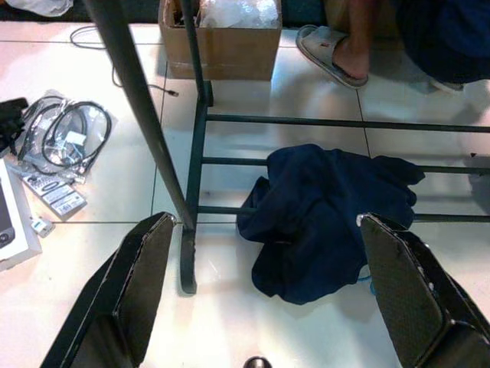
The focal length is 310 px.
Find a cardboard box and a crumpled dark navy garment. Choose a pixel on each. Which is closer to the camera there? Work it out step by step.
Cardboard box: pixel (223, 42), depth ≈ 78.9 cm
Crumpled dark navy garment: pixel (321, 215), depth ≈ 64.6 cm
Comparison: 64.6 < 78.9
Answer: crumpled dark navy garment
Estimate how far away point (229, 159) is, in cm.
67.8
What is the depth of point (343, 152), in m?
0.692
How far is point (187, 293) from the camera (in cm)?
66.7
